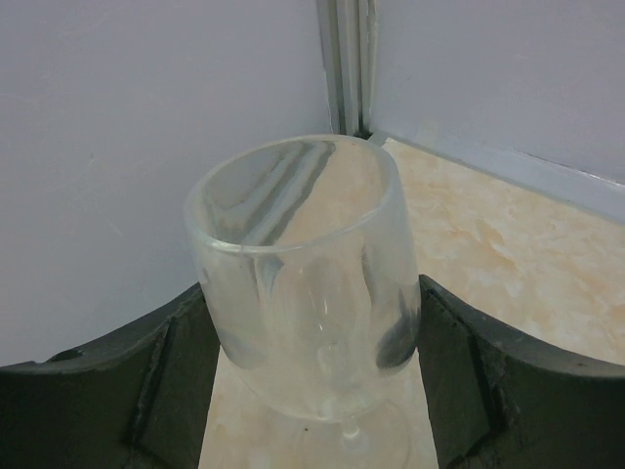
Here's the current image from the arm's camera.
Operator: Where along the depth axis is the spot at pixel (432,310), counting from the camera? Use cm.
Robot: Estimated at 11.8 cm.
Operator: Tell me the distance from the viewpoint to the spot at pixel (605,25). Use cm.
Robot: 24.2 cm or so.
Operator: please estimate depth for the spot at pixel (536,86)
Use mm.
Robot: 293 mm from the camera.
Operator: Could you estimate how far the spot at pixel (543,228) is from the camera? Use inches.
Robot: The depth is 11.7 in.
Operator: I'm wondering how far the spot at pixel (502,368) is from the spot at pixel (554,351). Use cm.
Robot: Roughly 1.3 cm.
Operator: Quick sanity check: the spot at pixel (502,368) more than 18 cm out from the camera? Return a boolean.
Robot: false
